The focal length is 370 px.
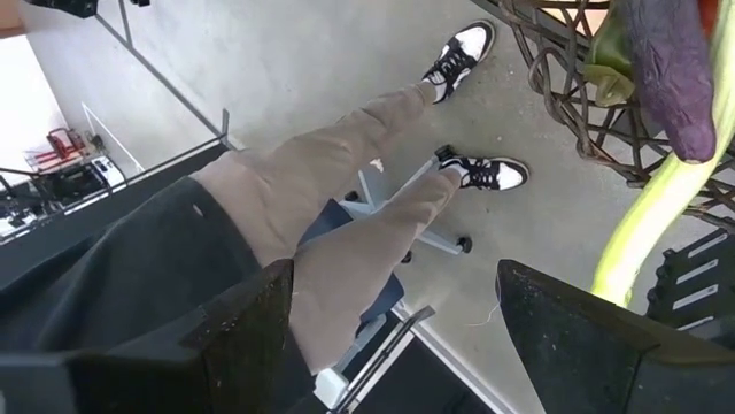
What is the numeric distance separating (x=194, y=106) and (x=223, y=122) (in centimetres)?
31.6

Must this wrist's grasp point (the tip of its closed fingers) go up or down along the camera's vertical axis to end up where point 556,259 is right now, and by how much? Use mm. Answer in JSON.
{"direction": "down", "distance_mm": 149}

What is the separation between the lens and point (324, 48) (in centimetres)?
146.9

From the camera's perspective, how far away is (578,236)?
3.843 feet

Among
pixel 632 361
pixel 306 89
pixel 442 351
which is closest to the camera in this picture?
pixel 632 361

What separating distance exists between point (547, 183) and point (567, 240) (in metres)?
0.212

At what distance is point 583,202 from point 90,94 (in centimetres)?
446.3

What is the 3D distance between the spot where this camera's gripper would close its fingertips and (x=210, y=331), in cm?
5.9

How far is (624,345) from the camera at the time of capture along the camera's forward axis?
6.2 centimetres

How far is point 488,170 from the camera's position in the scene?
1202 millimetres

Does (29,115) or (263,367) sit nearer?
(263,367)

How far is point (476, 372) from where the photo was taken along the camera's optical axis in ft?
6.161

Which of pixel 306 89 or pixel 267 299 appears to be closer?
pixel 267 299

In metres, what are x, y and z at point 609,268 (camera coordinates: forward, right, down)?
(0.180, 0.120, 0.028)

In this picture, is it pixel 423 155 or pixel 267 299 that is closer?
pixel 267 299

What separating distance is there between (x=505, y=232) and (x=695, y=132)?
1268mm

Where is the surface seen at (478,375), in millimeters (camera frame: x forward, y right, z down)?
(1879, 582, 837)

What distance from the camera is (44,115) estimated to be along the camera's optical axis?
13.916 ft

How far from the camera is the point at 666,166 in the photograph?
0.160 m

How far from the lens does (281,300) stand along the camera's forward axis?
0.306 ft

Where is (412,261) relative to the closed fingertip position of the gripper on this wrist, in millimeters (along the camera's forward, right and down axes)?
(1656, 223, 224)

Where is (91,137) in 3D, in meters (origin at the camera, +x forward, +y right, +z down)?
(4.393, -3.240, -0.866)

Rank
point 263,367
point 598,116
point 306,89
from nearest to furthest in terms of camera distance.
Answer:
point 263,367 < point 598,116 < point 306,89

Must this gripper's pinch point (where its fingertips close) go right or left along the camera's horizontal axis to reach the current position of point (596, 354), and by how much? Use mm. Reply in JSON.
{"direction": "right", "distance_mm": 33}

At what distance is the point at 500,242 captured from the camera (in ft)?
4.529

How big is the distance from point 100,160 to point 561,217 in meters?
4.937

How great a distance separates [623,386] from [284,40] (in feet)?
5.742
